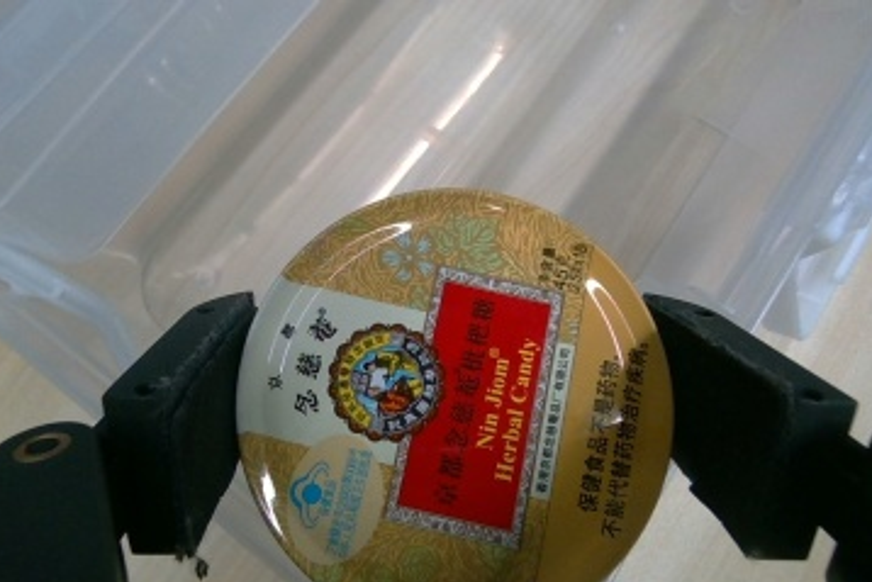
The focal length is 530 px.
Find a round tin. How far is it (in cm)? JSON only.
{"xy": [454, 395], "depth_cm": 7.9}
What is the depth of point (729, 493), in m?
0.075
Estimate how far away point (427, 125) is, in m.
0.240
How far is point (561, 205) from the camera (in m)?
0.229
